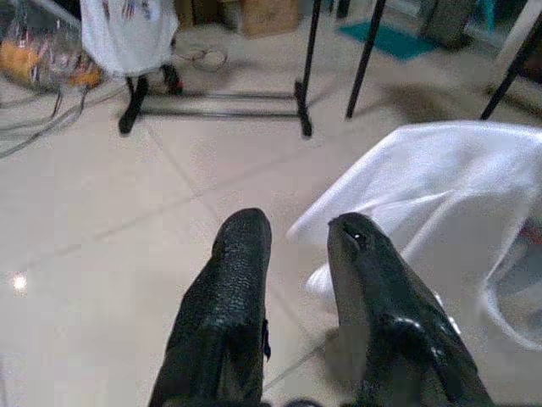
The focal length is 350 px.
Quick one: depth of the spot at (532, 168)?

Around 259 mm

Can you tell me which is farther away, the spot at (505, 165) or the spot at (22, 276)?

The spot at (22, 276)

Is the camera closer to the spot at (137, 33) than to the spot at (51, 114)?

Yes

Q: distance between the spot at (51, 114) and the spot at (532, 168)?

Around 1436 mm

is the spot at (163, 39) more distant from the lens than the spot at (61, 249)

Yes

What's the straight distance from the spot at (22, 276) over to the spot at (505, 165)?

Around 994 mm

